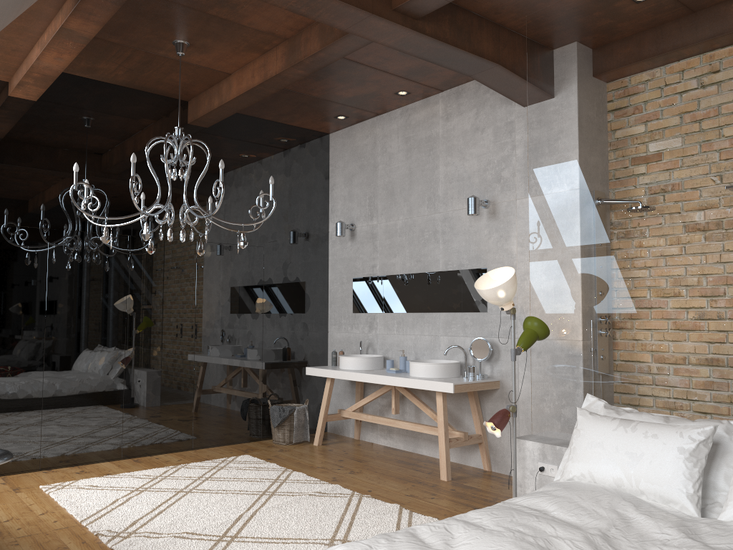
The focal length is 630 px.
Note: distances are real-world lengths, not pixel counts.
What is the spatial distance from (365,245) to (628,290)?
10.9ft

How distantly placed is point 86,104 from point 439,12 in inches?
129

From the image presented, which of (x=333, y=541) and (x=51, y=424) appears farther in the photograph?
(x=51, y=424)

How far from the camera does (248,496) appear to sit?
4450 mm

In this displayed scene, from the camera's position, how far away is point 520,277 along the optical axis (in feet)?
16.8

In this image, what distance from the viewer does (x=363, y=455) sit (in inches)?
231

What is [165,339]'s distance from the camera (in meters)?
5.93

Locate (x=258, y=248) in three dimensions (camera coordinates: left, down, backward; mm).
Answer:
(1121, -272, -6607)

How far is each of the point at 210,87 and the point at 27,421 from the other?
10.7ft

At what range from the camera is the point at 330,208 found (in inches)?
283

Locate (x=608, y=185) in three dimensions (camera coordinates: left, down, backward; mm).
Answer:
(-1477, -545, -3881)

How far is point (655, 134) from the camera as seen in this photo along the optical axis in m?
3.67

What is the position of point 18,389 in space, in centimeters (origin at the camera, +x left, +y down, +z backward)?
(281, 92, -513)

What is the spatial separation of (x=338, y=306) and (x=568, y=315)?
3349 millimetres

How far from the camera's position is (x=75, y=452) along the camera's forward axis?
5.38 meters

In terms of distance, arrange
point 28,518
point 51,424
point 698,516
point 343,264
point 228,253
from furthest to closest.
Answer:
1. point 343,264
2. point 228,253
3. point 51,424
4. point 28,518
5. point 698,516

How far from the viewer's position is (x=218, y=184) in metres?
6.35

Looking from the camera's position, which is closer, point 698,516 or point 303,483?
point 698,516

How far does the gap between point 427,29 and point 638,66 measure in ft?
4.29

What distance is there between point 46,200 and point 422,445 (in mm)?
3933

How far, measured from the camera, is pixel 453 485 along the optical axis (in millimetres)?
4814

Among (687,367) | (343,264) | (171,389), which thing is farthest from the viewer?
(343,264)

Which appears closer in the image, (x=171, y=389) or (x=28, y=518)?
(x=28, y=518)
